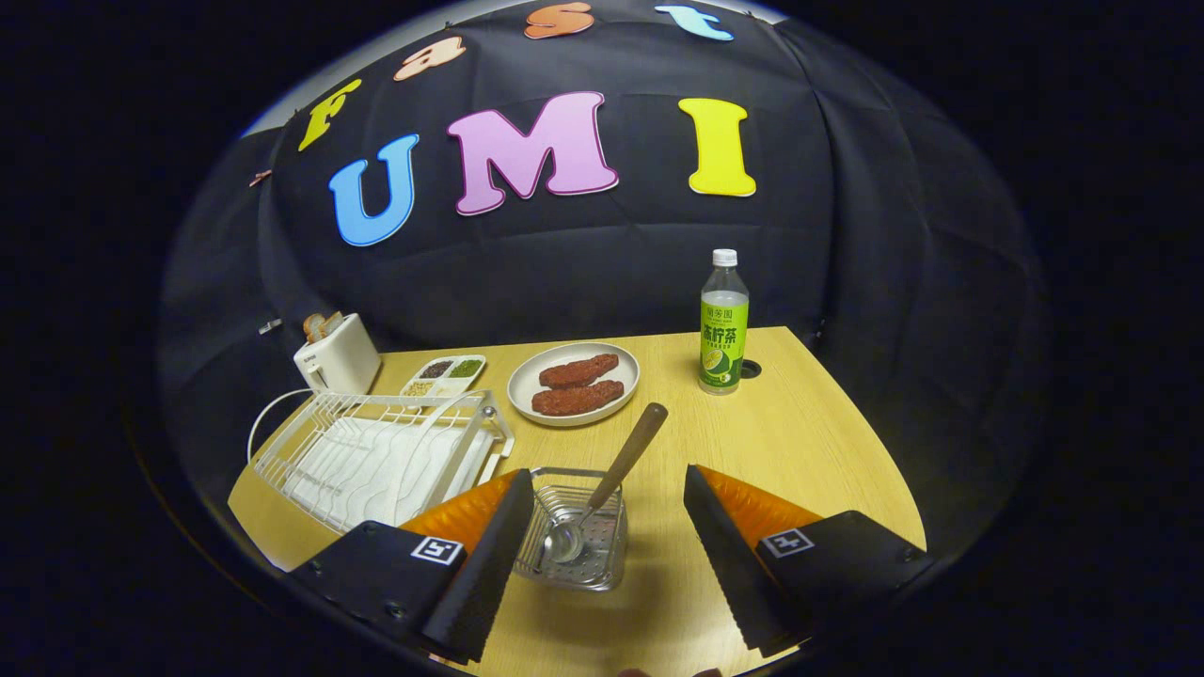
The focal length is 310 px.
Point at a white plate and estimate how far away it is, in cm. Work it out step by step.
Pixel: (527, 382)
Edges: (510, 398), (639, 370)
Span in pixels = √((639 - 510)² + (398 - 370)²) = 132 px
Actual span ≈ 20.1 cm
Depth = focal length · actual span / span in pixels = 310 · 20.1 / 132 = 47.2 cm
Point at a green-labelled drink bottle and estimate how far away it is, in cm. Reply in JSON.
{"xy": [723, 324], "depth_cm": 35.7}
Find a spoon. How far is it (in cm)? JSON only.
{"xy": [602, 489], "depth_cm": 18.8}
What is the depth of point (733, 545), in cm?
7.4
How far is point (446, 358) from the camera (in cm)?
59.7
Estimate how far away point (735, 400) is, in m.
0.39
